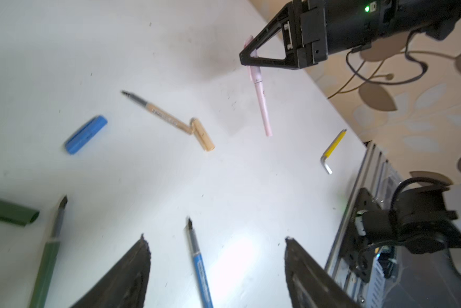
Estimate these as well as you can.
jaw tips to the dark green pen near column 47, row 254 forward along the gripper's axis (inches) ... 2.0
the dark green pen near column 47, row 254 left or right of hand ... left
